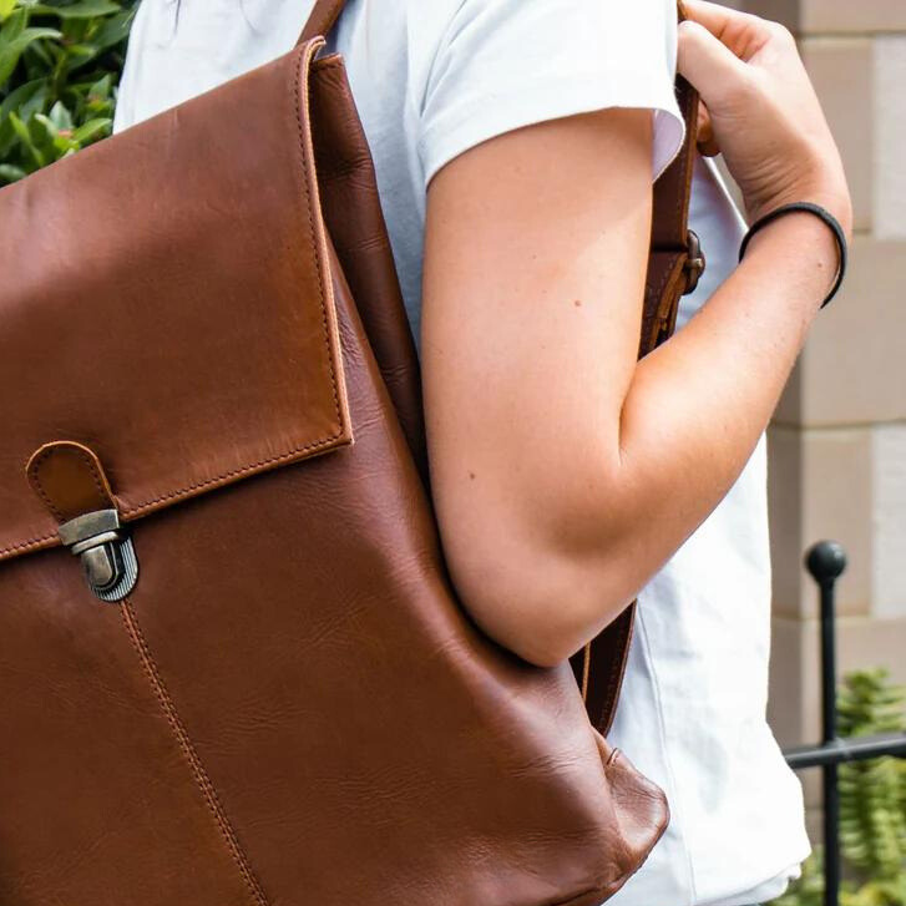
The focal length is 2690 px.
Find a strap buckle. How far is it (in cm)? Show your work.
Position in the image: (102, 552)
Opposite edges: (82, 515), (125, 596)
Apparent size = √((125 − 82)² + (596 − 515)²) = 92 px
Actual size ≈ 4.4 cm
Depth = focal length × actual size / apparent size = 2690 × 4.4 / 92 = 128.7 cm
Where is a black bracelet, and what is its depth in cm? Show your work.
Position in the image: (814, 212)
Opposite edges: (764, 213), (846, 257)
Apparent size = √((846 − 764)² + (257 − 213)²) = 93 px
Actual size ≈ 4.7 cm
Depth = focal length × actual size / apparent size = 2690 × 4.7 / 93 = 135.9 cm
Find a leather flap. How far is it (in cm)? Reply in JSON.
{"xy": [72, 339], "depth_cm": 129.7}
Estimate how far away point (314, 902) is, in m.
1.289
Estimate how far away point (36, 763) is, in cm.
133.7
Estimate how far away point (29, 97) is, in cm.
186.5
